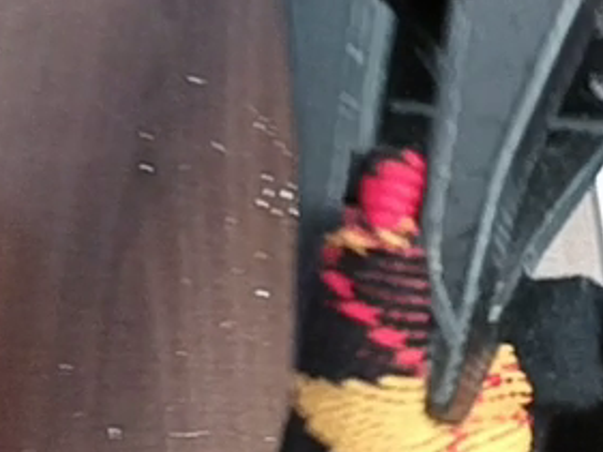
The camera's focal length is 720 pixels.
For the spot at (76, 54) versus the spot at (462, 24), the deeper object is the spot at (76, 54).
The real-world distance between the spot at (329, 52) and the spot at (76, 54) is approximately 42.2 centimetres.
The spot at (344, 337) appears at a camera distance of 8.9 centimetres.
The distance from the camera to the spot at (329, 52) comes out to 9.9 centimetres.
